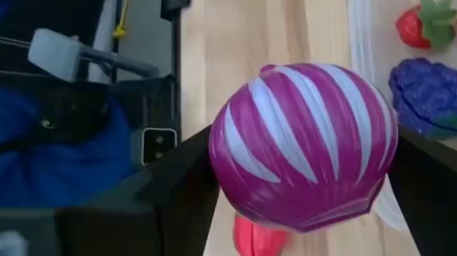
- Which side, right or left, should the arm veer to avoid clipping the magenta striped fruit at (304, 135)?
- Left
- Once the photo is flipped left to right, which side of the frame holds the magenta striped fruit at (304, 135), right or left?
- Left
